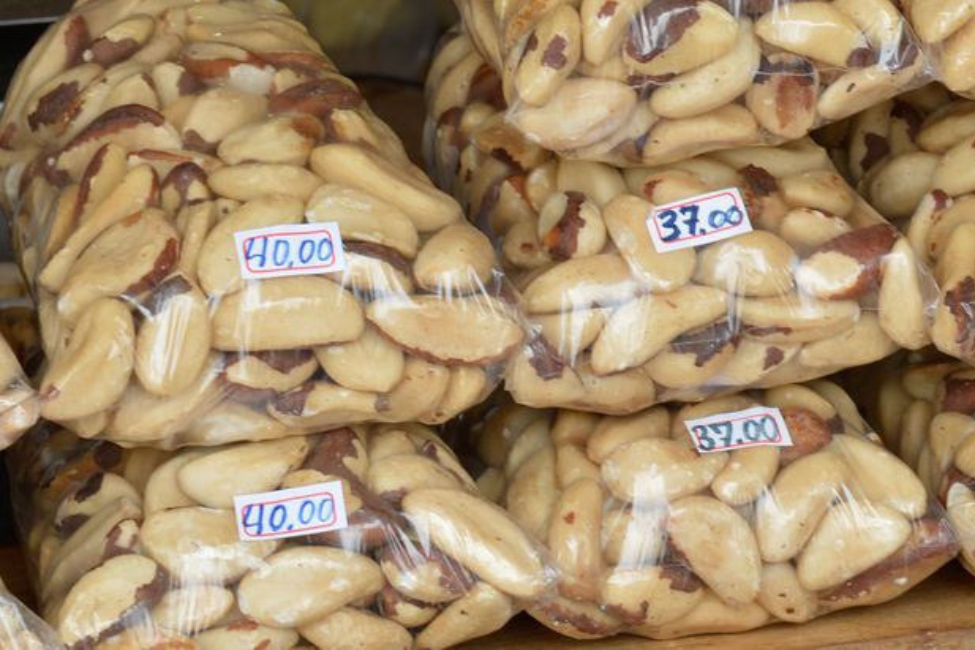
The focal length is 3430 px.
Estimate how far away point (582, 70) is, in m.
1.18
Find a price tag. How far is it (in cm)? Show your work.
Pixel: (291, 511)
Edges: (237, 521), (345, 505)
Size in the image = √((345 − 237)² + (521 − 505)²) = 109 px
Real size ≈ 3.6 cm
Distance = focal length × real size / size in the image = 3430 × 3.6 / 109 = 113.3 cm
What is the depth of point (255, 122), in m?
1.21
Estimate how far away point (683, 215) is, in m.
1.20
